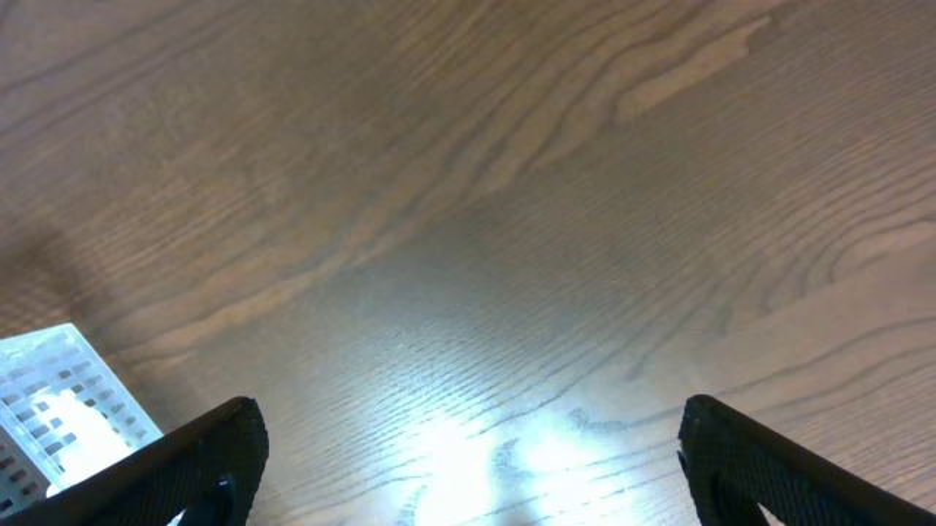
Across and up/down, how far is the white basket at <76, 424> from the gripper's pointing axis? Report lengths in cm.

Left: 26.7 centimetres, down: 16.6 centimetres

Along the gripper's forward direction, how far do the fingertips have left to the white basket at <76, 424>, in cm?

Approximately 17.4 centimetres

